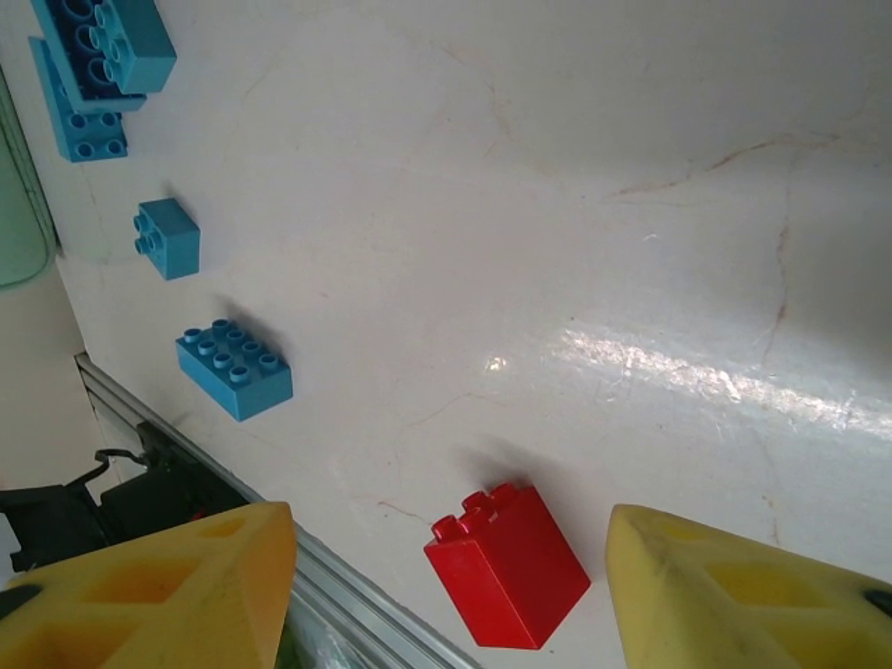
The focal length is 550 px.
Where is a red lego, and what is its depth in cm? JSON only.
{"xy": [506, 565], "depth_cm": 16.8}
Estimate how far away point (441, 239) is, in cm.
17.7
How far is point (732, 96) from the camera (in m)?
0.108
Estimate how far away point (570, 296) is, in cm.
15.0
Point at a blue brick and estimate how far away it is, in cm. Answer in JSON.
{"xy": [230, 365], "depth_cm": 27.8}
